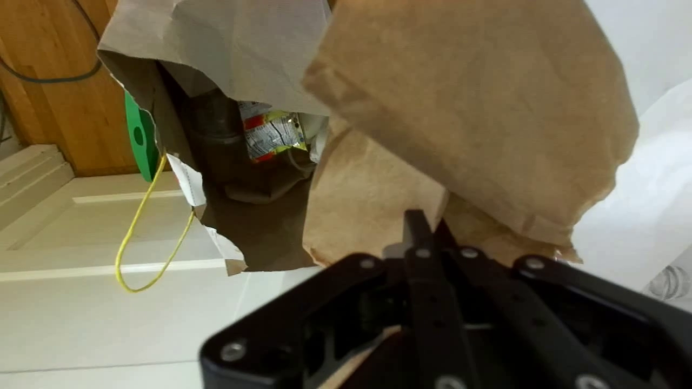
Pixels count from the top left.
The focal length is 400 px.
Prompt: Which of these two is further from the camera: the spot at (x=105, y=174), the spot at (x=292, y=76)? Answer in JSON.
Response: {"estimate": "spot at (x=105, y=174)"}

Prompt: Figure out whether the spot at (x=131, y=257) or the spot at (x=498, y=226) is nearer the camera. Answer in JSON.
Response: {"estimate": "spot at (x=498, y=226)"}

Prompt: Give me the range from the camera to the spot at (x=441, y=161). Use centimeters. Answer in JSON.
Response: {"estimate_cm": 14.3}

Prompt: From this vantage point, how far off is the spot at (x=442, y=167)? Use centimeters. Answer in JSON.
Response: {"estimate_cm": 14.5}

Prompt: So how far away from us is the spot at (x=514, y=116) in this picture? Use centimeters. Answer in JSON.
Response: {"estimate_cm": 14.6}

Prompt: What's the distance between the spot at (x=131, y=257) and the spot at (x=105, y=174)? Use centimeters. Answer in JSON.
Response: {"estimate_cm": 59.6}

